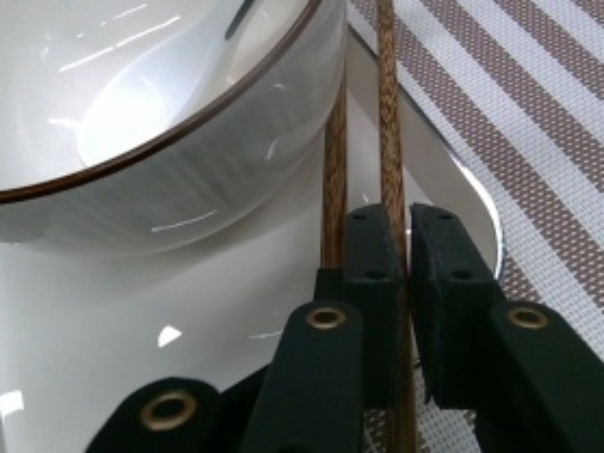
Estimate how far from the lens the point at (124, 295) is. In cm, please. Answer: 14.8cm
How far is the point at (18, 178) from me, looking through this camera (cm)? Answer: 13.4cm
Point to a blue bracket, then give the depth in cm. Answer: no blue bracket in view
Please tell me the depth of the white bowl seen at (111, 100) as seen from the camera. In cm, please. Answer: 15.1cm
